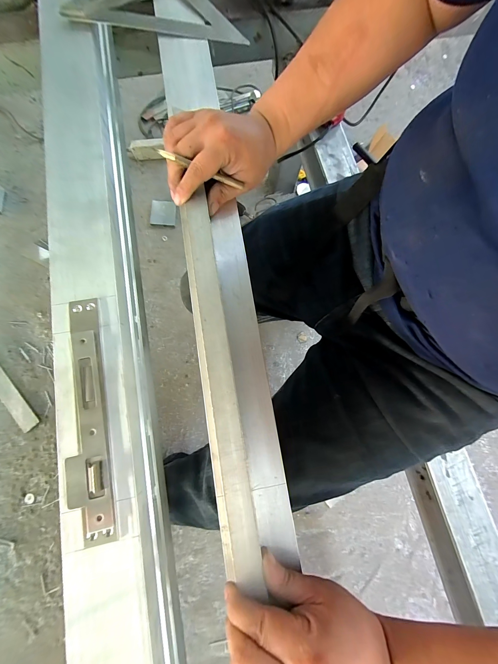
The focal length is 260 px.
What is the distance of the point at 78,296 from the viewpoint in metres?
0.284

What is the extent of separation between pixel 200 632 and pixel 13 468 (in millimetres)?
667

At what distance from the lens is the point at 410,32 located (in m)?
0.265

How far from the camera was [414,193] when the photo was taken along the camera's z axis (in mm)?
229

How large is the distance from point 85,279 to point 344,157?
0.574m

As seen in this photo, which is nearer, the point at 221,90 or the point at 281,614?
the point at 281,614

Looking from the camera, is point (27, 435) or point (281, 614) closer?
point (281, 614)

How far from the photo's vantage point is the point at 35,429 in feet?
2.486

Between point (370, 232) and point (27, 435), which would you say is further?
point (27, 435)

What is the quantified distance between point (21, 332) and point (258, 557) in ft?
3.130

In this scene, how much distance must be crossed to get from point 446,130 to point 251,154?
17.7 centimetres

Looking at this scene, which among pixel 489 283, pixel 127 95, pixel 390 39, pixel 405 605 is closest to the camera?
pixel 489 283

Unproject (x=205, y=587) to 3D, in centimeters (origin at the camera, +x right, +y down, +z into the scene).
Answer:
(-11.4, 67.2, 68.7)

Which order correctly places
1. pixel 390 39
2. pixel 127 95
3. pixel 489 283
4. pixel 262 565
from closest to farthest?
pixel 489 283 → pixel 262 565 → pixel 390 39 → pixel 127 95

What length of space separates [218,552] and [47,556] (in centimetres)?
45.3

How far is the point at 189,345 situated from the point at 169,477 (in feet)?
1.239

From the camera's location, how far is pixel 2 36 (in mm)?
484

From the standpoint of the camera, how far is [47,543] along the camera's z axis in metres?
0.702

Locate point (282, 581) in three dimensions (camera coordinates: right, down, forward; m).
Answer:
(0.028, 0.209, 0.219)

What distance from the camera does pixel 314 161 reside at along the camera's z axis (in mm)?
616

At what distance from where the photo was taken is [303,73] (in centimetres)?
28.2

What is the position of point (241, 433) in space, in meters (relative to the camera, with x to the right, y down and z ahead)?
(-0.007, 0.095, 0.245)

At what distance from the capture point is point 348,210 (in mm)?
340
